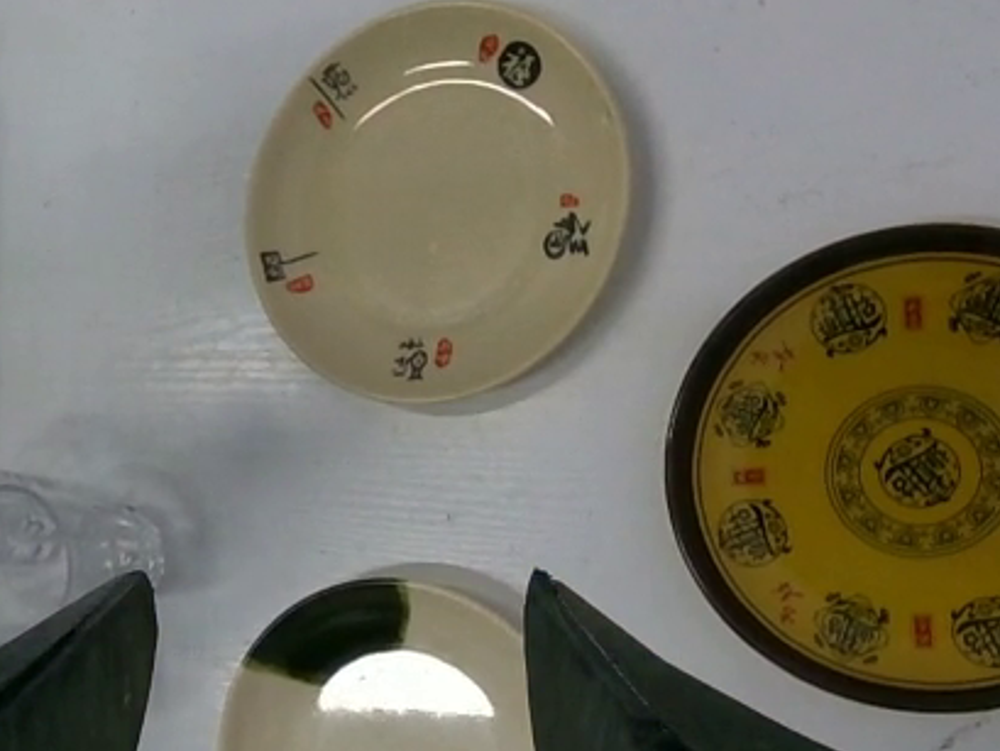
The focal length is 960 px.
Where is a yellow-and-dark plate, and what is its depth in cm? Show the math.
Pixel: (900, 448)
Opposite edges: (898, 228), (898, 705)
Size in the image = 705 − 228 = 477 px
Physical size ≈ 15.0 cm
Distance from the camera = focal length × physical size / size in the image = 960 × 15.0 / 477 = 30.2 cm
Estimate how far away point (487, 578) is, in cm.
36.5
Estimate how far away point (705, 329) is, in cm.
33.6
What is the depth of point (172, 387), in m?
0.42
